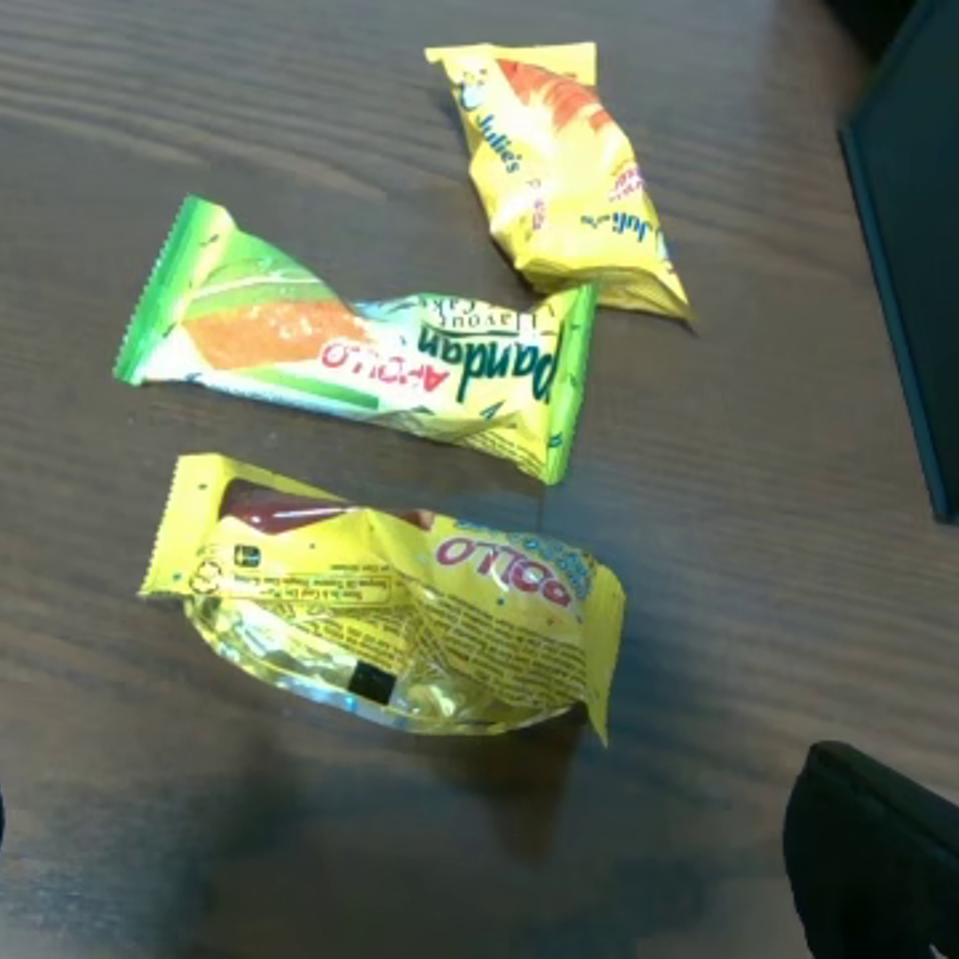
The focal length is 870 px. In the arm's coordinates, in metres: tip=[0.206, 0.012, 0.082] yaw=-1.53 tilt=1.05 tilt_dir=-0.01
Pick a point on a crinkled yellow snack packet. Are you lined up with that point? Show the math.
Crinkled yellow snack packet: pixel (430, 622)
Spot straight below the gripper: (333, 907)
Error right in the picture ~ 0.016 m
Error up in the picture ~ 0.052 m
Picture right, in the arm's axes = (cos(yaw), sin(yaw)) = (cos(-1.53), sin(-1.53)) = (0.041, -0.999)
Picture up, in the arm's axes = (-sin(yaw), cos(yaw)) = (0.999, 0.041)
Move = error right * picture right + error up * picture up = 0.016 * (0.041, -0.999) + 0.052 * (0.999, 0.041) = (0.053, -0.014) m
New position = tip + move = (0.206, 0.012) + (0.053, -0.014) = (0.259, -0.002) m
Length of the move = sqrt(0.053**2 + (-0.014)**2) = 0.055 m
Lined up (within 0.02 m)? 0.055 >= 0.02, so no
